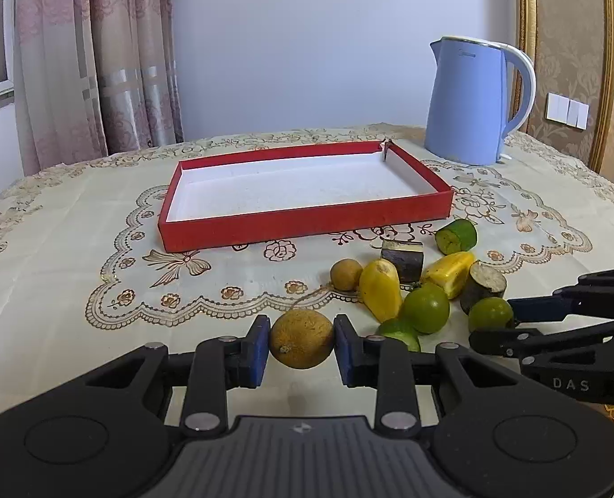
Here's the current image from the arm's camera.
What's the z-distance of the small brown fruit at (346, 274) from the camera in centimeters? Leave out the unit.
26.0
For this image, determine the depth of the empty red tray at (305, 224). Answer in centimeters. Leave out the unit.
32.4
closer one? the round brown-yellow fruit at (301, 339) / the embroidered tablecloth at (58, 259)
round brown-yellow fruit
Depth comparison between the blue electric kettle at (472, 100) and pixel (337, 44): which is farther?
pixel (337, 44)
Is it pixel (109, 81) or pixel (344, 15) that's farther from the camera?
pixel (344, 15)
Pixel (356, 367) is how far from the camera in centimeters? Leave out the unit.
10.0
